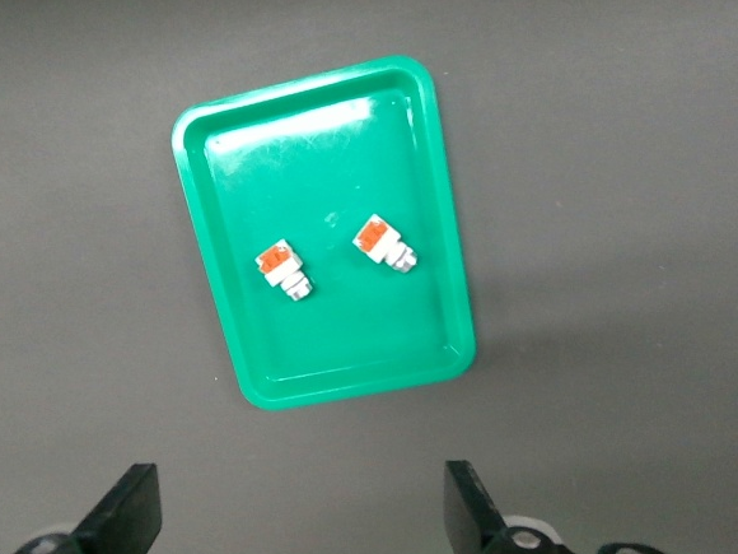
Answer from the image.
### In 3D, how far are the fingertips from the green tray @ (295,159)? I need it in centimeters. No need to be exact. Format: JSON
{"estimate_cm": 41}

